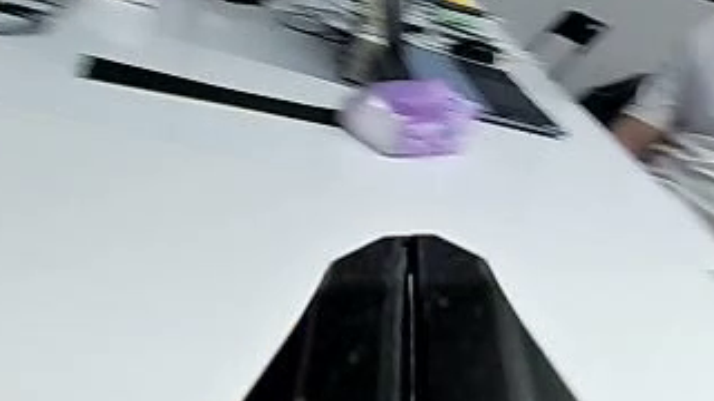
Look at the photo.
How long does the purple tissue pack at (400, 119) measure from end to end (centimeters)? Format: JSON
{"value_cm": 14.3}

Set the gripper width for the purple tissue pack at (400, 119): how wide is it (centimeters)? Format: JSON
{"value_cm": 8.2}

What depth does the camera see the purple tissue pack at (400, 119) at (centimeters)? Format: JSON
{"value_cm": 68.4}

